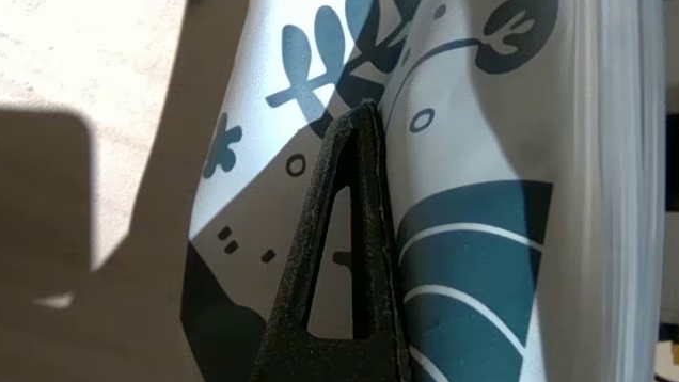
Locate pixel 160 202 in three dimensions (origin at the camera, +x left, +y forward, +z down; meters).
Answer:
(0.047, 0.183, 0.003)

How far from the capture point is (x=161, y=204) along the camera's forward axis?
7.19 inches

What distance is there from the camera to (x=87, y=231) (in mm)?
173

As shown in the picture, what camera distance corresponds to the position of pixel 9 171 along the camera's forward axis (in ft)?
0.535

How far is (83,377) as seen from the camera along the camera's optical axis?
17.4 cm

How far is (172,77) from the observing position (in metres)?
0.183

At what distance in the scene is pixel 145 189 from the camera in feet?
0.592

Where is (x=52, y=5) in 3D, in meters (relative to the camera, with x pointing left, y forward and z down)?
(0.071, 0.167, -0.046)

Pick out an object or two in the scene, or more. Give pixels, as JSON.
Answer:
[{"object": "printed bag", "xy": [469, 81]}]

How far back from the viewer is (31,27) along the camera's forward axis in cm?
16.4

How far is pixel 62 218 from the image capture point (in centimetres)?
17.0
